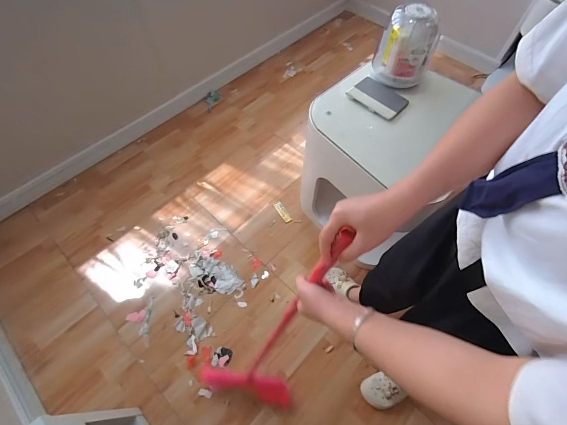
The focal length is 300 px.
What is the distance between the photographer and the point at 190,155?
1.646 meters

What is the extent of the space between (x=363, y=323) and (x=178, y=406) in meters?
0.954

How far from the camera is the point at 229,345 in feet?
3.805

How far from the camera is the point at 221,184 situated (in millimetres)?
1555

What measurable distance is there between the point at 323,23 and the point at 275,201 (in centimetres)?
168.7

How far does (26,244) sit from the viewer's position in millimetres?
1363

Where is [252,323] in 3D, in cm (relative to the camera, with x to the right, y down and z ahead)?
(-12.4, 44.5, 120.4)

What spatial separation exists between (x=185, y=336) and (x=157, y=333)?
111mm

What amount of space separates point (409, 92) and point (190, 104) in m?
1.252

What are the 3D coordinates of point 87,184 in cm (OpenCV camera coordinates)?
(-98.2, -13.9, 151.0)

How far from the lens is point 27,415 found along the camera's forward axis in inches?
40.96

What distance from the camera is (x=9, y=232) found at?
1375 mm

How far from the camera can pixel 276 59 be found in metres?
2.019

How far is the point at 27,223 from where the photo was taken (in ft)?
4.630

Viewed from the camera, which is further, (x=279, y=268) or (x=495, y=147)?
(x=279, y=268)

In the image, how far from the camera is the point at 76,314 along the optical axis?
3.997ft

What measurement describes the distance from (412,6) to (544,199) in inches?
37.30

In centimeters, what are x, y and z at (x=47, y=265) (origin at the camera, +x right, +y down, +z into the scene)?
(-103.2, 23.0, 131.9)

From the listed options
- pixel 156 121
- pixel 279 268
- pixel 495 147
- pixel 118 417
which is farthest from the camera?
pixel 156 121

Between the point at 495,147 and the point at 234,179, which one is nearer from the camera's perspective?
the point at 495,147

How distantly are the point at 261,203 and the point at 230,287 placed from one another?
17.26 inches

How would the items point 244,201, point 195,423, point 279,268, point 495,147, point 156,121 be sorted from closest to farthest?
point 495,147
point 195,423
point 279,268
point 244,201
point 156,121
